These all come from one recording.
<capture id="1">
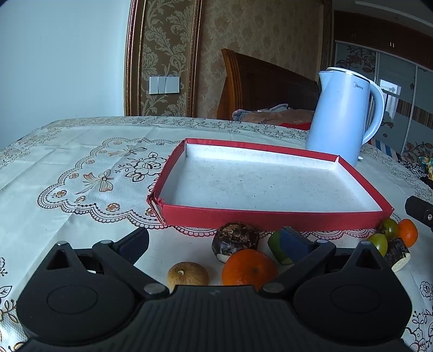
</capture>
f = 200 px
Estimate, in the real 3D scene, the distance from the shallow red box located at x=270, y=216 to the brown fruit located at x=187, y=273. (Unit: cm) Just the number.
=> 10.5
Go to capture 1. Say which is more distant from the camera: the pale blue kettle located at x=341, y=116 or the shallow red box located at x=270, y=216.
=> pale blue kettle
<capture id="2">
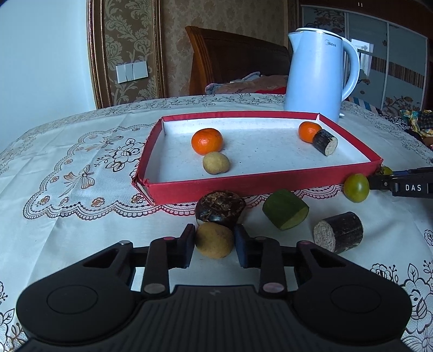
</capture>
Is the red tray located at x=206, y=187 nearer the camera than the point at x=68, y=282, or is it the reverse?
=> point at x=68, y=282
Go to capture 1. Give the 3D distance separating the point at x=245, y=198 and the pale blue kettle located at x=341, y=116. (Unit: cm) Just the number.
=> 32.3
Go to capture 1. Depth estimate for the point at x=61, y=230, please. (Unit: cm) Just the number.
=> 17.2
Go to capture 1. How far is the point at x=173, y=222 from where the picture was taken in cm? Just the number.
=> 20.2
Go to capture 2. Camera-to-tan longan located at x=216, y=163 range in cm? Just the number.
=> 23.0
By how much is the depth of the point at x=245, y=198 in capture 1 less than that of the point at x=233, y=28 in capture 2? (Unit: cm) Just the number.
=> 105.3
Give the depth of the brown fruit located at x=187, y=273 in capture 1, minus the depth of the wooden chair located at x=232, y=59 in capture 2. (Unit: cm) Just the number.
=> -114.7
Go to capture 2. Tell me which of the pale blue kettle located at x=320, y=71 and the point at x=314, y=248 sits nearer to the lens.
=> point at x=314, y=248
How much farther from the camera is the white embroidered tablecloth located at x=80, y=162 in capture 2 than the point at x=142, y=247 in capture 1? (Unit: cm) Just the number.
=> 16.6
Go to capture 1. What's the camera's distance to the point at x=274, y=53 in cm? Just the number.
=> 147.3
